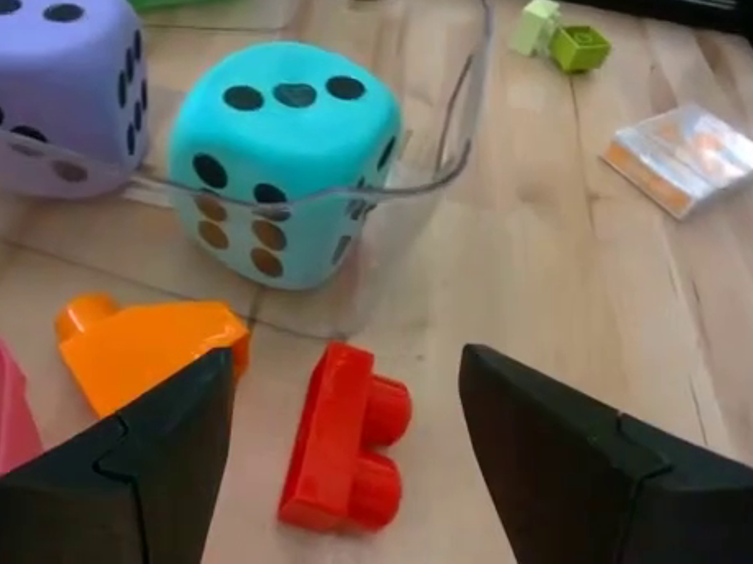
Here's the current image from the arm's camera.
- If the camera-carrying gripper advances 80 millimetres, do the fingertips travel past the point even with the red brick at (343, 438)?
- Yes.
- From the camera's view, to reach the red brick at (343, 438), which way must the purple die at (38, 79) travel horizontally?
- Right.
- Toward the purple die at (38, 79) in the image: is the red brick at (343, 438) moved up or down?
- Up.
